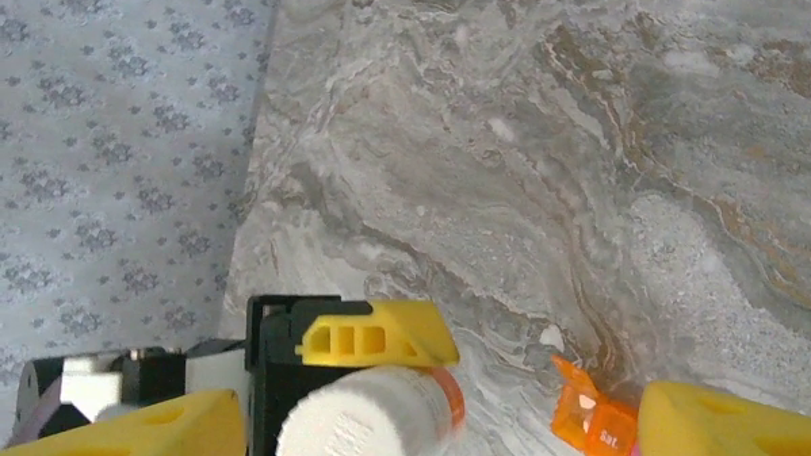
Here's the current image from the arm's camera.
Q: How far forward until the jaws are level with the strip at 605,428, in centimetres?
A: 18.2 centimetres
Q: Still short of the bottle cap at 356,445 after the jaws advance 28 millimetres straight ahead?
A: yes
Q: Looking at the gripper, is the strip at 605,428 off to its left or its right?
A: right
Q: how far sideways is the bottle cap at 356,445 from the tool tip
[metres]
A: left 0.023 metres
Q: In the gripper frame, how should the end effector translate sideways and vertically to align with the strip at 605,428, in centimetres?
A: right 11.2 centimetres, then down 20.5 centimetres
